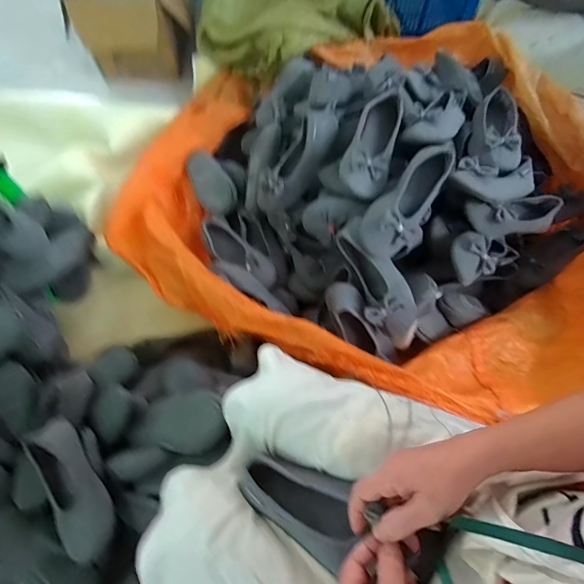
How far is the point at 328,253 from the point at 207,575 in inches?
23.93

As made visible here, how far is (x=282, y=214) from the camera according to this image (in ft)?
2.681

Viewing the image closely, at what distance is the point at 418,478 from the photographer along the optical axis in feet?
1.137

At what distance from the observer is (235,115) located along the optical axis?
3.669ft

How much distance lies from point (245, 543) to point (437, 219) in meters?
0.677

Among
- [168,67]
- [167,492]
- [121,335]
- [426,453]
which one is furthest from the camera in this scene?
[168,67]

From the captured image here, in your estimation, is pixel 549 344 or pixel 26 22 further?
pixel 26 22

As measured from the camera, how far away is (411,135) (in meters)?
0.751

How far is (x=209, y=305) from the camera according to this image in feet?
2.409

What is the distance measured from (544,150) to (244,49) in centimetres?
95.5

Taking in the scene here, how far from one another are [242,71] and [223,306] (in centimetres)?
90.0

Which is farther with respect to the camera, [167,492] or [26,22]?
[26,22]

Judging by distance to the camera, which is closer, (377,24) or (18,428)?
(18,428)

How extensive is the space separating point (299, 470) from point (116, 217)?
2.411 feet

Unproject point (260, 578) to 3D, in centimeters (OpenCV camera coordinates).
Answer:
(-3.3, 29.9, 38.5)

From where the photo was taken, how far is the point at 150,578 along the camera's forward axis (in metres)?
0.406

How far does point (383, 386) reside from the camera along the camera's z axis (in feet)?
1.917

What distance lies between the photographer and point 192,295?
766mm

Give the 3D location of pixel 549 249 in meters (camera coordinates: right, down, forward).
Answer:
(0.621, -0.102, 0.882)

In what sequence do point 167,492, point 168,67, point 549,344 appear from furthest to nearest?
1. point 168,67
2. point 549,344
3. point 167,492

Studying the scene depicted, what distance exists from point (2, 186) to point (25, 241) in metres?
0.163

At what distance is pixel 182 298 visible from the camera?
802 mm

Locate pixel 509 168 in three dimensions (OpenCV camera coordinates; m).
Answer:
(0.456, -0.259, 0.770)
